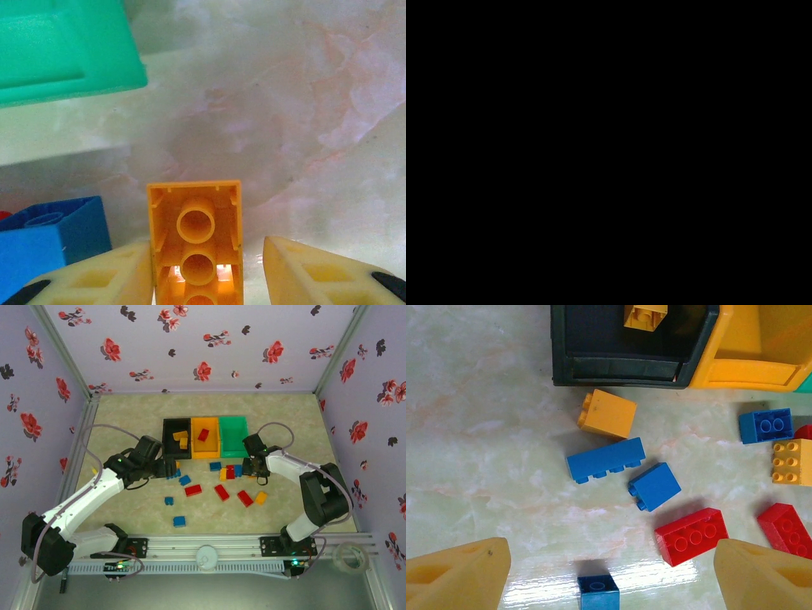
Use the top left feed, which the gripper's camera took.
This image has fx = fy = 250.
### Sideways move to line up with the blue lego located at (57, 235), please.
5 cm to the left

